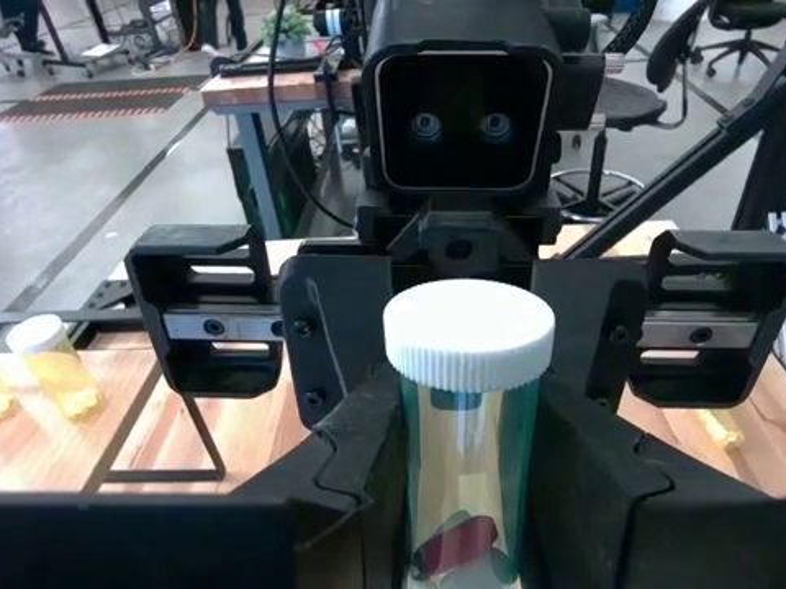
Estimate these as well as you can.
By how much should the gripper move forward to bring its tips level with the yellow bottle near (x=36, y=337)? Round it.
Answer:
16 centimetres.
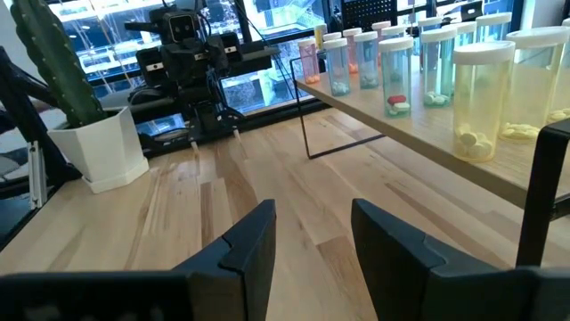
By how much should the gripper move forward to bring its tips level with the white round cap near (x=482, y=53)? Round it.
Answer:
5 centimetres.
